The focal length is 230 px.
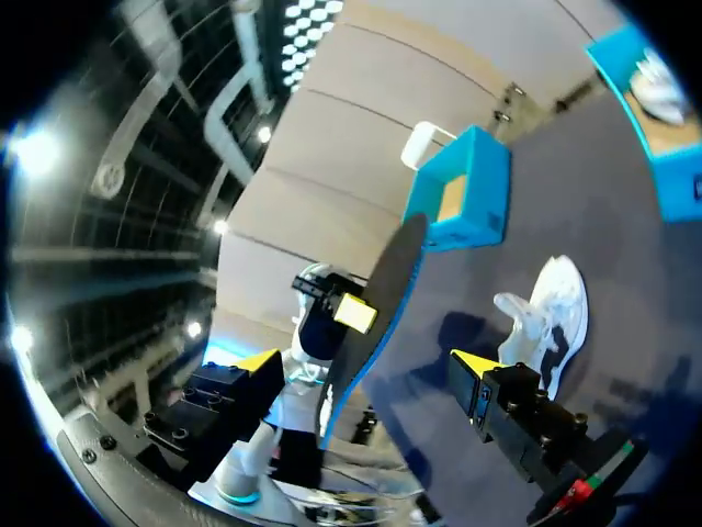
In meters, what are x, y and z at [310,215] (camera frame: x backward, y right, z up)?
(-1.745, -0.437, 0.427)

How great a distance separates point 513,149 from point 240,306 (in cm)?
212.0

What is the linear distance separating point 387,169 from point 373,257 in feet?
2.56

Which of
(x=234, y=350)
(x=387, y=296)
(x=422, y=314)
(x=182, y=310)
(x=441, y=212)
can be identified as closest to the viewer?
(x=387, y=296)

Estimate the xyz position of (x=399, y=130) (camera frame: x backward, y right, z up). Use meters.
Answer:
(-1.767, 0.293, 1.240)

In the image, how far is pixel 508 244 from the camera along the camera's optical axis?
472 mm

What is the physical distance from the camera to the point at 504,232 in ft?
1.62

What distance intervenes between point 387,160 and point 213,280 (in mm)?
5406

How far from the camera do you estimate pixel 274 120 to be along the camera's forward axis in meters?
4.61

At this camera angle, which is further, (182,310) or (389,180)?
(182,310)

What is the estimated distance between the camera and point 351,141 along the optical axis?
5.741 feet

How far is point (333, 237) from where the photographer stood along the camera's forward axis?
1764mm

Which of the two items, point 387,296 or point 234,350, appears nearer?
point 387,296

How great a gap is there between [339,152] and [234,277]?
1362 millimetres

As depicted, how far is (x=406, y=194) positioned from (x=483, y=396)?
80.24 inches

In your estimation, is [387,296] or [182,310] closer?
[387,296]

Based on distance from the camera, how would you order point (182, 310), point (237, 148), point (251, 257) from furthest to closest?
1. point (182, 310)
2. point (237, 148)
3. point (251, 257)

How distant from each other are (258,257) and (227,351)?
37.30 inches

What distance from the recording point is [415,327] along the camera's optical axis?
76.0 cm

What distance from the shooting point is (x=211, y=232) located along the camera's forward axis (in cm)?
495.3

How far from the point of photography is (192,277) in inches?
191.30

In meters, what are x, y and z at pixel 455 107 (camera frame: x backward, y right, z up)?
(-1.651, 0.833, 1.526)

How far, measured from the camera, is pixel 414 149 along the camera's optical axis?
5.526 ft
